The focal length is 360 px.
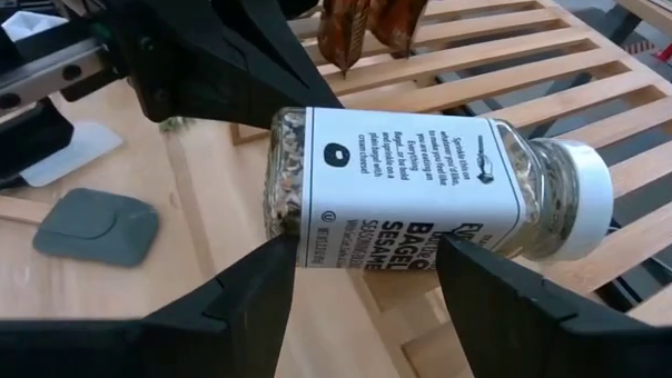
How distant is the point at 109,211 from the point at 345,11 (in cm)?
26.3

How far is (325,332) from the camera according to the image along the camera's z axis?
0.920ft

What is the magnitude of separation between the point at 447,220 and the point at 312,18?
151 millimetres

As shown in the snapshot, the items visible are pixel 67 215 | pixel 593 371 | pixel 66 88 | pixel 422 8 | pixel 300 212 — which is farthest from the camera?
pixel 67 215

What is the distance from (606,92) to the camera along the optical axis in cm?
21.6

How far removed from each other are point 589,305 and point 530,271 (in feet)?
0.05

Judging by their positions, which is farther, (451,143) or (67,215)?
(67,215)

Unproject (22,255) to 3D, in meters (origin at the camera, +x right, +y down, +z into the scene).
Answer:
(-0.249, 0.053, 0.285)

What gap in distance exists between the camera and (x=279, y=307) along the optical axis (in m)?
0.09

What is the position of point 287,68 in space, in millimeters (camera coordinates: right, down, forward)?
(-17, -43, 129)

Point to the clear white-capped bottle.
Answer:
(437,197)

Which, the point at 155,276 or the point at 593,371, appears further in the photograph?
the point at 155,276

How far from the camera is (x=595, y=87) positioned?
0.22 meters

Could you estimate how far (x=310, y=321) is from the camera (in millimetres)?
284

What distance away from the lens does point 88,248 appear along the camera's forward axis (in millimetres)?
289

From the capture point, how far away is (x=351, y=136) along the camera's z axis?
11.1cm

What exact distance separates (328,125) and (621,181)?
0.492 feet

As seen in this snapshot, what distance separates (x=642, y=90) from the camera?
0.22 metres
